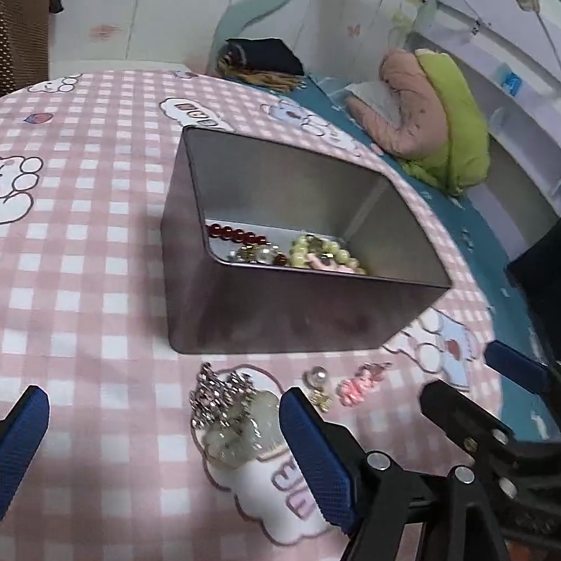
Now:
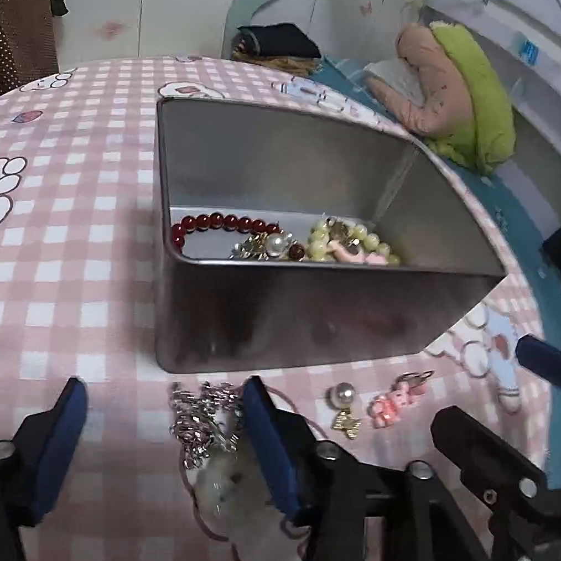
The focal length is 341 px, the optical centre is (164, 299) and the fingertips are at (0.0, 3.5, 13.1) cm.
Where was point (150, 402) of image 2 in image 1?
[165, 376]
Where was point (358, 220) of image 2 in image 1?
[332, 237]
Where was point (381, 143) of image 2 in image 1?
[358, 174]
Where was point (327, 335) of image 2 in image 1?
[305, 328]
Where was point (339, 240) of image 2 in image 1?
[316, 253]
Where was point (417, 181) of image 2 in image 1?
[384, 207]
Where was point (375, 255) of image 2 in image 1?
[345, 267]
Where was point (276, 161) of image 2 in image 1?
[270, 185]
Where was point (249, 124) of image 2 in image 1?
[252, 154]
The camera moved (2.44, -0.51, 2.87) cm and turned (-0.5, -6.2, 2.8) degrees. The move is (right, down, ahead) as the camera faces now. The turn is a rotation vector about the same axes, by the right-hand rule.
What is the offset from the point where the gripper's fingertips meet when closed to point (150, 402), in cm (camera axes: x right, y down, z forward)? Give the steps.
Match in image 1: (165, 376)
Lens distortion: small
Corrected for the turn = (165, 376) rotated by (0.5, 6.2, -2.8) degrees = (206, 372)
Shift in x = 206 - 150 = 56 px
Pixels from centre = 206 - 164 = 42 px
Depth = (focal length * move right - pixels from centre * move ahead) / shift = (341 * 2.44 - 42 * 2.87) / 56 = (832.04 - 120.54) / 56 = 711.5 / 56 = 12.7 cm
Right of the camera = (x - centre x) * depth / focal length = (150 - 164) * 12.7 / 341 = -0.5 cm
Down from the camera = (y - centre y) * depth / focal length = (402 - 299) * 12.7 / 341 = 3.8 cm
Offset = (right, down, depth) - fingertips = (-0.5, 3.8, 12.7) - (0.0, 3.5, 13.1) = (-0.5, 0.3, -0.4) cm
Between the fingers? yes
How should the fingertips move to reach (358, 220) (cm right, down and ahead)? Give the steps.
Match in image 1: (332, 237)
Lens distortion: too large to triangulate
Estimated depth ≈ 18.7 cm
Right of the camera ≈ 12.4 cm
Down from the camera ≈ -5.0 cm
Offset = (right, down, depth) - fingertips = (12.4, -5.0, 18.7) - (0.0, 3.5, 13.1) = (12.4, -8.5, 5.6) cm
Between the fingers? no
